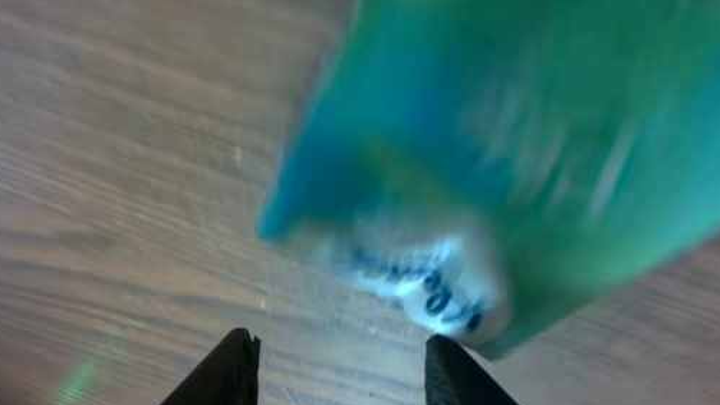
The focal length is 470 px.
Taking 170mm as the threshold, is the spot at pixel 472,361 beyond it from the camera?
No.

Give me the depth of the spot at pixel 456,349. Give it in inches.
3.3in.

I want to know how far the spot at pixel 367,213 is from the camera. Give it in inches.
3.9in.

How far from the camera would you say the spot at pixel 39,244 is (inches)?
6.0in.

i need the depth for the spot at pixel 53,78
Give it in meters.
0.108m.

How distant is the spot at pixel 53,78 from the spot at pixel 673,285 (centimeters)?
14.4cm.

